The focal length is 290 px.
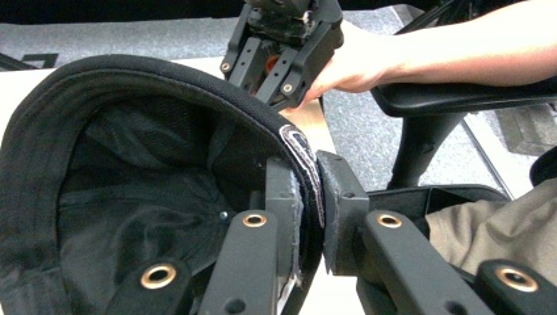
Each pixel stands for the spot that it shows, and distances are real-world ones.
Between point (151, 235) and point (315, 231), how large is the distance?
14.1cm

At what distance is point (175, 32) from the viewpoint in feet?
4.532

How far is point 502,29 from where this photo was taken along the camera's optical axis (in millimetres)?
278

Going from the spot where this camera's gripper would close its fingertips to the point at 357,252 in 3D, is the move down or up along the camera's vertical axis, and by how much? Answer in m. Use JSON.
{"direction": "down", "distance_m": 0.020}

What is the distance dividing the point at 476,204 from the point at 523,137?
0.980 metres

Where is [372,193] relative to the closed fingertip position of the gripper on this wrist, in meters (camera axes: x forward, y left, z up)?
(0.352, -0.145, -0.053)

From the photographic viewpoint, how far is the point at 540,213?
31.5 centimetres

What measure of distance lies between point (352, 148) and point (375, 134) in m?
0.125

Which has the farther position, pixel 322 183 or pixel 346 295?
pixel 346 295

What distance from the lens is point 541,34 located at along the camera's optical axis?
0.276 metres

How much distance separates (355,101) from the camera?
1220mm

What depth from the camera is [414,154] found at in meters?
0.453

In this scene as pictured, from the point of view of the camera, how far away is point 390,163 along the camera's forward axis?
1.060 m

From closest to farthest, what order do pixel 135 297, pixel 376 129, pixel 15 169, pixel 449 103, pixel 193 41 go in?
pixel 135 297, pixel 15 169, pixel 449 103, pixel 376 129, pixel 193 41

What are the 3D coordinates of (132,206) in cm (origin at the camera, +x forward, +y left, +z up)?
(19.1, 9.8, -3.4)

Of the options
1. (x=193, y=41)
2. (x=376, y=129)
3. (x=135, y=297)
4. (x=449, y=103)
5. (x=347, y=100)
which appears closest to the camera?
(x=135, y=297)

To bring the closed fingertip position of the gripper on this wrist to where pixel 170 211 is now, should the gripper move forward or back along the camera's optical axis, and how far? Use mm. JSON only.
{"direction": "forward", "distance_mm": 81}

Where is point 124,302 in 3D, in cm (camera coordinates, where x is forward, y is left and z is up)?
(5.2, 2.8, -2.7)

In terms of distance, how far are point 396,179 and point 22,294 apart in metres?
0.513

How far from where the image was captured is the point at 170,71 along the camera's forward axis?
0.317 ft

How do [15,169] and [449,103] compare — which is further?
[449,103]

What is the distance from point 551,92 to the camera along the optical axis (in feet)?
1.050

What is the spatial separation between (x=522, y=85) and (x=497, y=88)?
31 mm

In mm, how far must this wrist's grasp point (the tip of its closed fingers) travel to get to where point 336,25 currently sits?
133

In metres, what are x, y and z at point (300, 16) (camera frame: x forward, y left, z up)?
(0.196, -0.016, 0.097)

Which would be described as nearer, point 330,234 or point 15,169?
point 330,234
